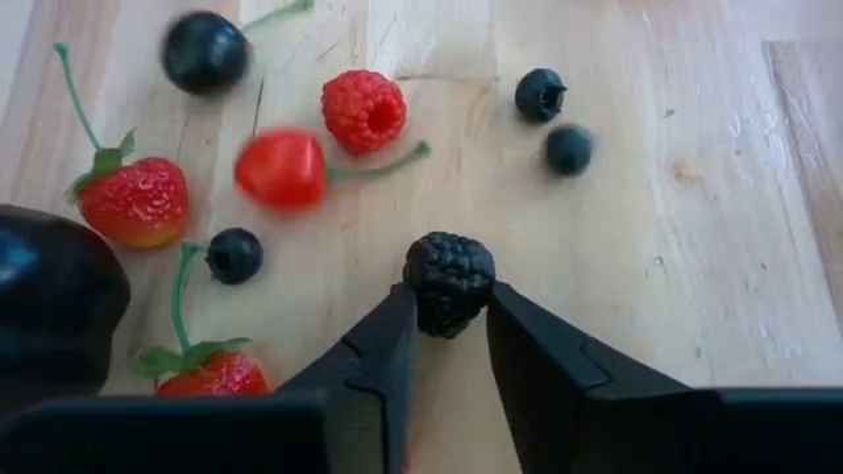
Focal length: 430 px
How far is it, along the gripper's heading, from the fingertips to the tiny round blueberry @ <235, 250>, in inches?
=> 0.5 in.
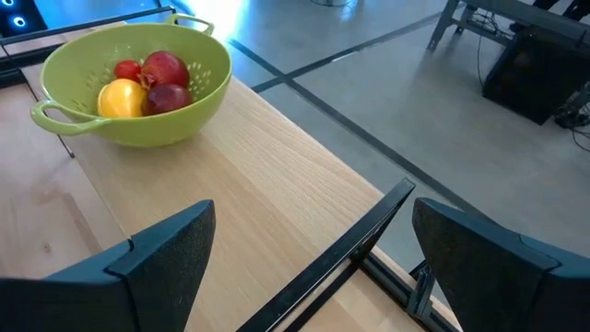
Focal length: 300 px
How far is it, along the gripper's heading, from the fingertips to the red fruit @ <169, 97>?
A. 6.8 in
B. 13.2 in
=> A.
